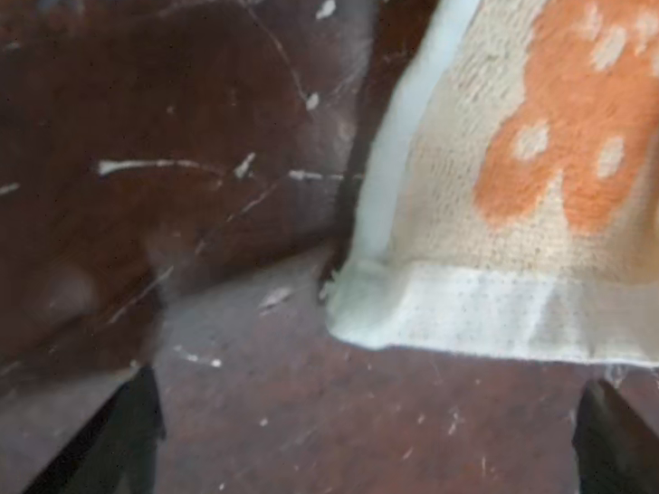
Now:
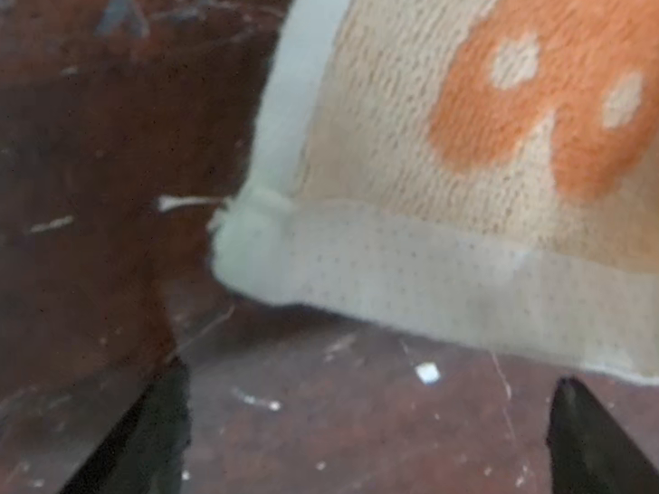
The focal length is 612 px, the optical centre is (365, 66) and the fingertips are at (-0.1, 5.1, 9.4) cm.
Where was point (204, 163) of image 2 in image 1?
[138, 128]
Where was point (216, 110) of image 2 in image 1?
[147, 79]
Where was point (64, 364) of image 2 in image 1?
[14, 329]
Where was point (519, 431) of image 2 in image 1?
[446, 377]
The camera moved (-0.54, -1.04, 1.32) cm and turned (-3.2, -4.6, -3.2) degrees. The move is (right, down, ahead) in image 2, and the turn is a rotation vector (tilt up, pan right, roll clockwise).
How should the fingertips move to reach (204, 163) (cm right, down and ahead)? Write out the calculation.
Match in image 1: (138, 128)
Lens distortion: small
Without the rotation = (138, 128) rotated by (3.2, 4.6, 3.2) degrees = (191, 81)
Shift in y = 81 - 163 = -82 px
Pixels from centre = 81 - 66 = 15 px
Depth = (focal length × move down - pixels from centre × move ahead) / shift = (612 × (-1.04) - 15 × 1.32) / (-82) = (-636.48 - 19.8) / (-82) = -656.28 / (-82) = 8.0 cm
Right of the camera = (x - centre x) × depth / focal length = (204 - 365) × 8.0 / 612 = -2.1 cm
Down from the camera = (y - centre y) × depth / focal length = (163 - 66) × 8.0 / 612 = 1.3 cm
Offset = (right, down, depth) - fingertips = (-2.1, 1.3, 8.0) - (-0.1, 5.1, 9.4) = (-2.0, -3.8, -1.4) cm
Is that point where the fingertips would close? no
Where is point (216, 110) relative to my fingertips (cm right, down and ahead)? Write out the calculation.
Match in image 1: (147, 79)
Lens distortion: small
Without the rotation = (147, 79) rotated by (3.2, 4.6, 3.2) degrees = (201, 34)
Shift in y = 34 - 110 = -76 px
Pixels from centre = 34 - 66 = -32 px
Depth = (focal length × move down - pixels from centre × move ahead) / shift = (612 × (-1.04) - (-32) × 1.32) / (-76) = (-636.48 - (-42.24)) / (-76) = -594.24 / (-76) = 7.8 cm
Right of the camera = (x - centre x) × depth / focal length = (216 - 365) × 7.8 / 612 = -1.9 cm
Down from the camera = (y - centre y) × depth / focal length = (110 - 66) × 7.8 / 612 = 0.6 cm
Offset = (right, down, depth) - fingertips = (-1.9, 0.6, 7.8) - (-0.1, 5.1, 9.4) = (-1.8, -4.5, -1.6) cm
Is that point where the fingertips would close? no
